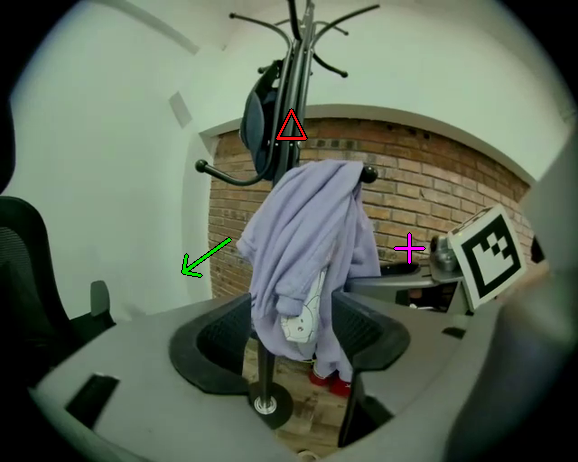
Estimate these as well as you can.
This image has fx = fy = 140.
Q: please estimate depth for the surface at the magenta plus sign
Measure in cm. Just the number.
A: 48.0
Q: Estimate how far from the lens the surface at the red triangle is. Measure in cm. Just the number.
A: 18.9
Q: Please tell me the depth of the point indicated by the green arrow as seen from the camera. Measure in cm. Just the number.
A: 74.6
